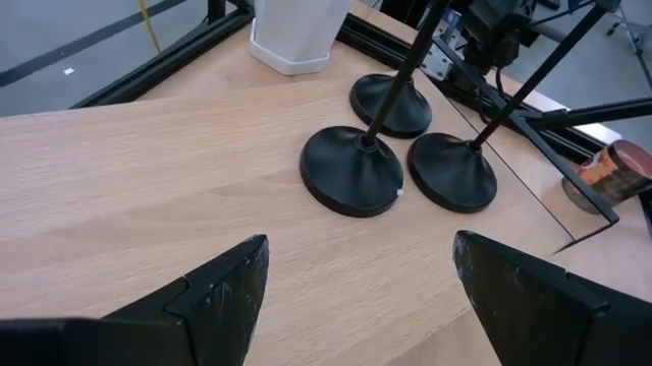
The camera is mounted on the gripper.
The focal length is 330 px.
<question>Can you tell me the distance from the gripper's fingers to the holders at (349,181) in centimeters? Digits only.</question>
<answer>8.7</answer>
